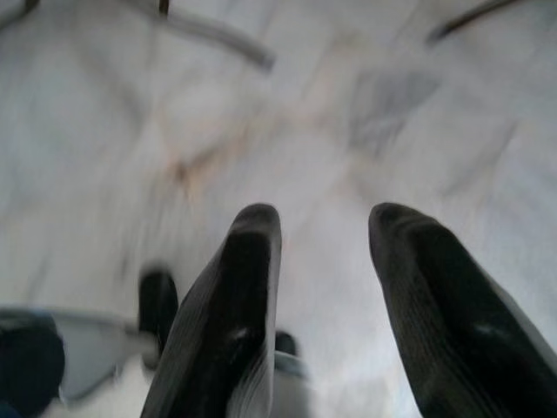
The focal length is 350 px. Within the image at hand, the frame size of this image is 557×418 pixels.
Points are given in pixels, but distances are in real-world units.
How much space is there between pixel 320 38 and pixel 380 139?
0.30 meters

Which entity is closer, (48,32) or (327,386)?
(327,386)

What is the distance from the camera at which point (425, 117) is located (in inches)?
30.74

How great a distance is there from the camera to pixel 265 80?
31.97 inches

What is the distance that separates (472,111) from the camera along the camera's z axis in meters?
0.80

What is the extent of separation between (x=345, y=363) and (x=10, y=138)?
907 mm

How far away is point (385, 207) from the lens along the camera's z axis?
0.10 metres

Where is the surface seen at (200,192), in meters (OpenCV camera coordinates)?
(-0.162, -0.023, 0.730)

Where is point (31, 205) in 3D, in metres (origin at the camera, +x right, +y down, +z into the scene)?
(-0.556, 0.007, 0.781)

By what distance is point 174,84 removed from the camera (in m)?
0.83

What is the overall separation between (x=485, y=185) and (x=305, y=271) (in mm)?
416

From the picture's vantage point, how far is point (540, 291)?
639 millimetres

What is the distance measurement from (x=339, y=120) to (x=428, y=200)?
0.25m

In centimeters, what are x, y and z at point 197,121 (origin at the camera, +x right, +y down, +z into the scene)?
(-18.1, -18.4, 79.0)

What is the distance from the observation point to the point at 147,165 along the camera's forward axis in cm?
76.7

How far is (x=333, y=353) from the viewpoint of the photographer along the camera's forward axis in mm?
636

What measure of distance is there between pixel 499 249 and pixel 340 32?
0.60m

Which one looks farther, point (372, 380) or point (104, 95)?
point (104, 95)

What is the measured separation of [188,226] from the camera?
0.71 metres

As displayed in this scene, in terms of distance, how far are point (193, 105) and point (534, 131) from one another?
783 millimetres

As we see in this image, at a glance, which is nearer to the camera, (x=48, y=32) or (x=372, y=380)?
(x=372, y=380)
